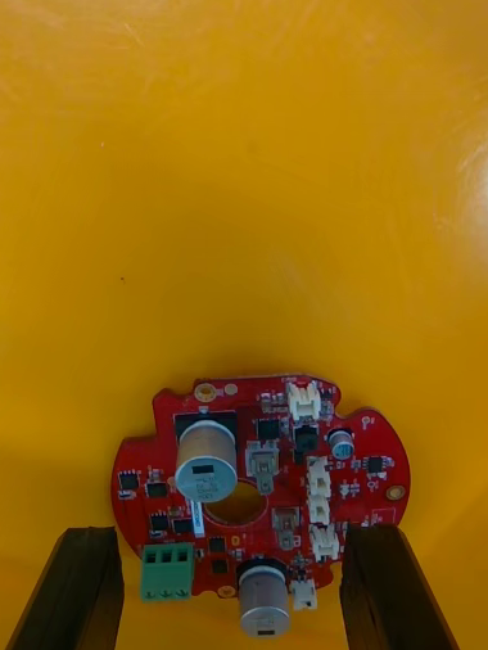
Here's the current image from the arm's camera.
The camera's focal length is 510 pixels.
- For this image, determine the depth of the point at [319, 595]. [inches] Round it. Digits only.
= 8
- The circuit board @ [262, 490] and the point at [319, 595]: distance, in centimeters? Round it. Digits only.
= 7
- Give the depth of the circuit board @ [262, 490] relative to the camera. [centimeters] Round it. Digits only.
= 15
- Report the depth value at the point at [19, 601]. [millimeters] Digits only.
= 156
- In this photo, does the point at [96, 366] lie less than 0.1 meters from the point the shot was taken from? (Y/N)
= N
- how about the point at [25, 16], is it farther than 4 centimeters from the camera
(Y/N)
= Y
